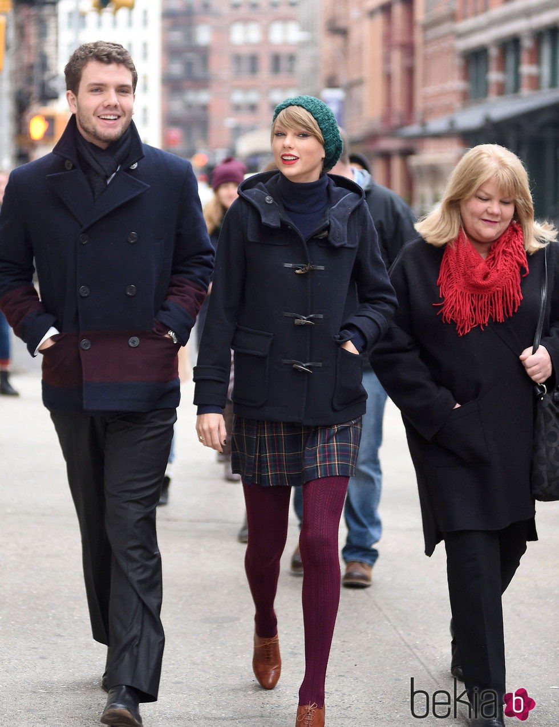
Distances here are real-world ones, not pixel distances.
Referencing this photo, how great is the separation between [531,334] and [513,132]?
65887 mm

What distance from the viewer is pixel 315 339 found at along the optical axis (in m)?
8.68

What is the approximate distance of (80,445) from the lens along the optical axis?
28.8ft

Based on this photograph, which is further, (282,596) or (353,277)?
(282,596)

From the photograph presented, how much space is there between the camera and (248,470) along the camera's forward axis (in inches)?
351

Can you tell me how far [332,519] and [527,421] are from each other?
761 mm

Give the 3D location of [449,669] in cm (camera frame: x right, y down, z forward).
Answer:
(64, 116, 1001)

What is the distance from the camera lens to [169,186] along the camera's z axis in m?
8.84

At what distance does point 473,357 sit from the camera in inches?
343

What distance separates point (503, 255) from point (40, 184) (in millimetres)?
1552

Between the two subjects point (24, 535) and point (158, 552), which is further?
point (24, 535)

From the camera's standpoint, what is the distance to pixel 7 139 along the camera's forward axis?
51989mm

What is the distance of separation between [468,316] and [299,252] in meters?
0.60

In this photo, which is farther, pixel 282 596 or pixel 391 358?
pixel 282 596

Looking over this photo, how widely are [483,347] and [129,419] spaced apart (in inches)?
46.9

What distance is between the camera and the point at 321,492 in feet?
28.1

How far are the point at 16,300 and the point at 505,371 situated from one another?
5.40ft

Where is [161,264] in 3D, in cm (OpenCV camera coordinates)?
(-39, -33, 883)

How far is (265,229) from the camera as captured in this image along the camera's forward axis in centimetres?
872

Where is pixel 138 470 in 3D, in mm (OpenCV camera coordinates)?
(-459, 347, 8590)

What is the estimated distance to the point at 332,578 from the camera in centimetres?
854
